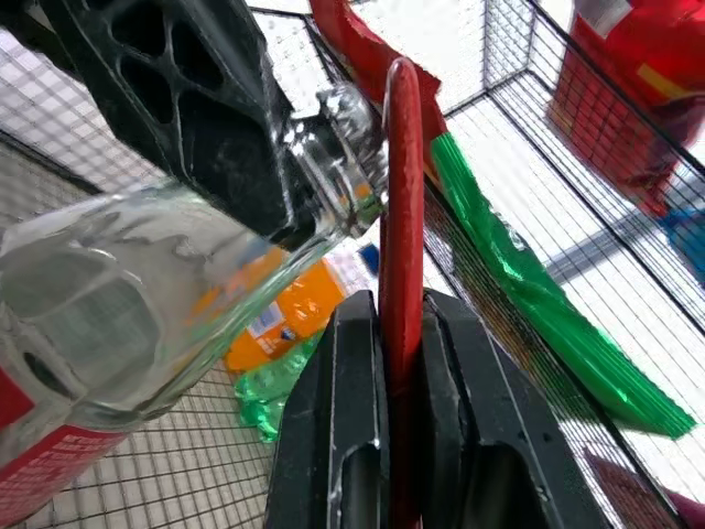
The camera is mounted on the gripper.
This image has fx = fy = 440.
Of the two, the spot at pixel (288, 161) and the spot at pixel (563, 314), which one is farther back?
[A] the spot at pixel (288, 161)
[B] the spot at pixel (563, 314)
[B] the spot at pixel (563, 314)

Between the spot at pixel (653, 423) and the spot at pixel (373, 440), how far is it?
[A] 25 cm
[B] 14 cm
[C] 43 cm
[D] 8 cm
[B] 14 cm

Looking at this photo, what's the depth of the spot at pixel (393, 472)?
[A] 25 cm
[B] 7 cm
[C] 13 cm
[B] 7 cm

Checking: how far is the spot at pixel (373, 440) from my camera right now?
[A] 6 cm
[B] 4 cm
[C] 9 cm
[A] 6 cm

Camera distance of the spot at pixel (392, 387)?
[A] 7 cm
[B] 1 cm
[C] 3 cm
[A] 7 cm

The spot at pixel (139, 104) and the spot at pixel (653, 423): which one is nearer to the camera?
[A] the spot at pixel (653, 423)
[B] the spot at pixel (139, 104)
[B] the spot at pixel (139, 104)

